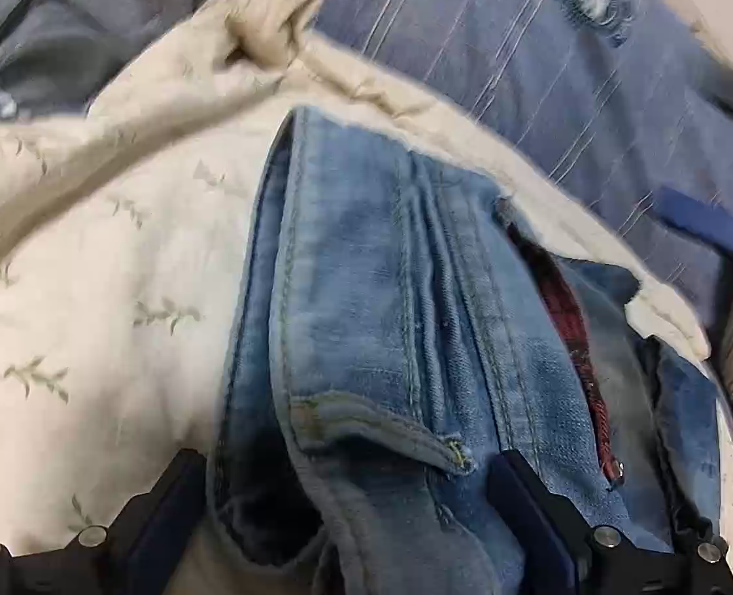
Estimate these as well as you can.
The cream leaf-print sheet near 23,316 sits 0.10 m from the camera.
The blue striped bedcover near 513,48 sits 0.41 m from the camera.
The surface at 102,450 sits 0.09 m from the camera.
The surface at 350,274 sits 0.11 m from the camera.
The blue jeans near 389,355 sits 0.10 m from the camera.
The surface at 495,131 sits 0.46 m from the camera.
